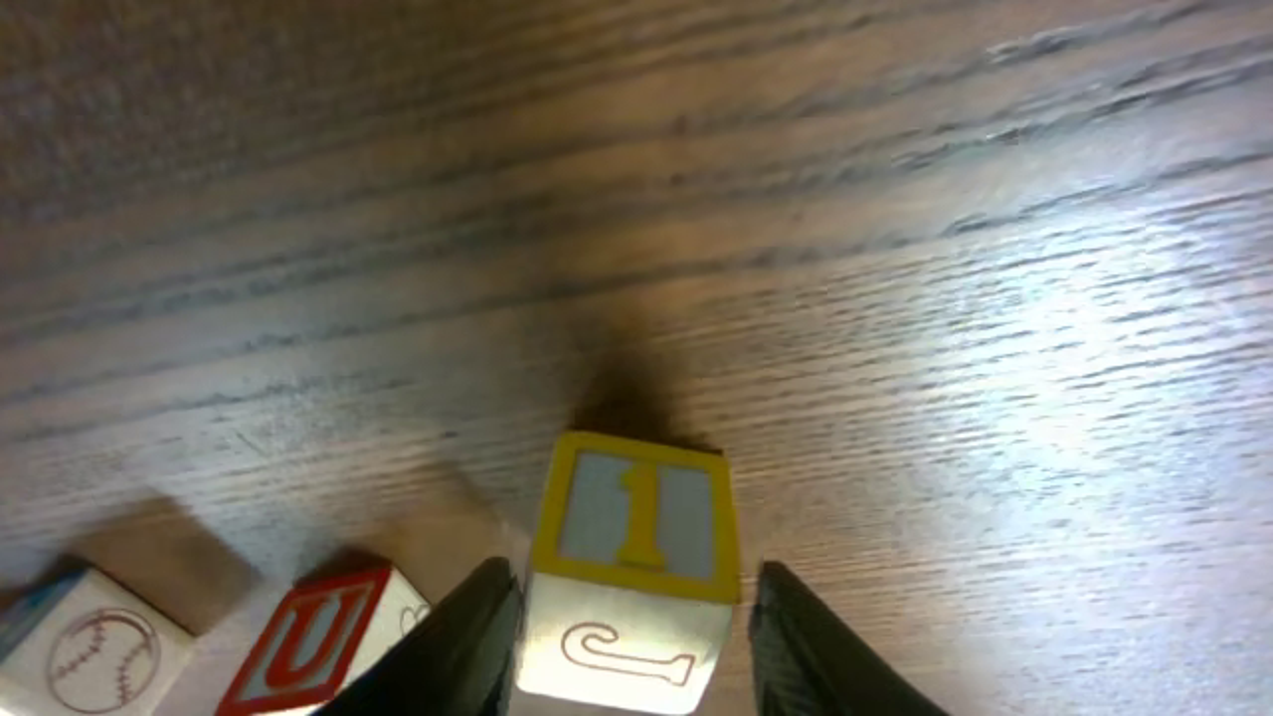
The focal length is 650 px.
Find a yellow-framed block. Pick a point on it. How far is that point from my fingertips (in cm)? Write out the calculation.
Where the fingertips would meet: at (629, 592), depth ≈ 9.5 cm
Yellow-framed block: at (709, 589), depth ≈ 8.8 cm
Forward = object depth - fingertip depth = 8.8 - 9.5 = -0.7 cm
Right of the fingertips ≈ 1.1 cm
Down from the fingertips ≈ -0.3 cm
Distance = √(forward² + right² + down²) = √((-0.7)² + 1.1² + (-0.3)²) = 1.3 cm
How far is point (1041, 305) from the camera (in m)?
0.093
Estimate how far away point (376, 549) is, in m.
0.133
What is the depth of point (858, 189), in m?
0.087
